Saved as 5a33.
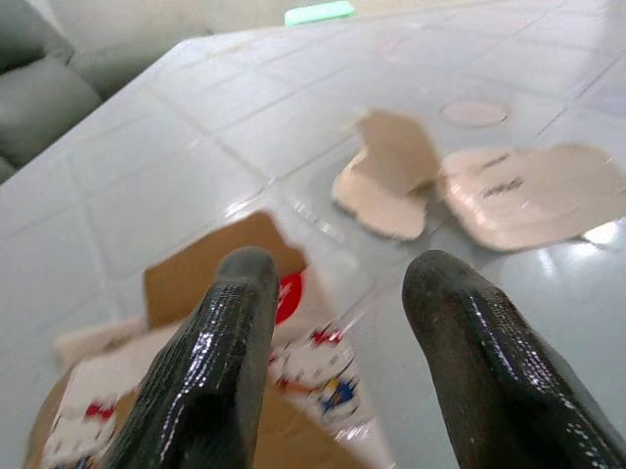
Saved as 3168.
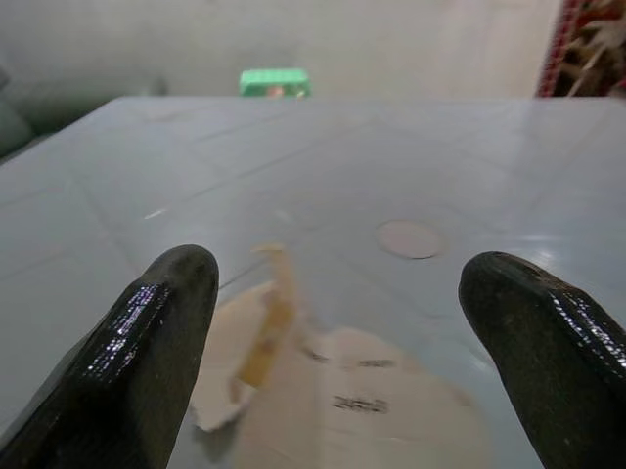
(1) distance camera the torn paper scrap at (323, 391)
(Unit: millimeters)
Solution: about 168mm
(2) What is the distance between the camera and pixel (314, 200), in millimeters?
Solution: about 330mm
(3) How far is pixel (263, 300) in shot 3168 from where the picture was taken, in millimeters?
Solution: about 218mm
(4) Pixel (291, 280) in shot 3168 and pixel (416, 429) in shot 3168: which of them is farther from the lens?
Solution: pixel (291, 280) in shot 3168
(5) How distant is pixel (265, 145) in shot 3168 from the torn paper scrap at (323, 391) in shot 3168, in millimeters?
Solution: about 335mm
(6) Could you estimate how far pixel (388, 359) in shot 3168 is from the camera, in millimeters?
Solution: about 182mm
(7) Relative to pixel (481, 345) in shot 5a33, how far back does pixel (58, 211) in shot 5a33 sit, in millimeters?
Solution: about 212mm
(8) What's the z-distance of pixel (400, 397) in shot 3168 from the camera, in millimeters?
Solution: about 164mm
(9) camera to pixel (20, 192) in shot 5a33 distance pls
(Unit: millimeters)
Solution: about 313mm
